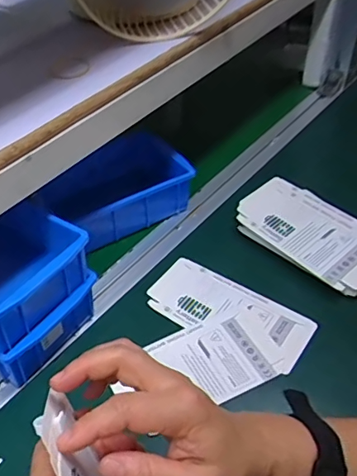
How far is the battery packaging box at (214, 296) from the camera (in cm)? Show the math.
Edge pixels: (157, 280), (303, 352)
Physical span ≈ 18.1 cm
Span in the image = sqrt((303 - 157)^2 + (352 - 280)^2) = 163 px
Focal length ≈ 500 px
Distance from the camera = focal length * physical span / span in the image = 500 * 18.1 / 163 = 55.5 cm
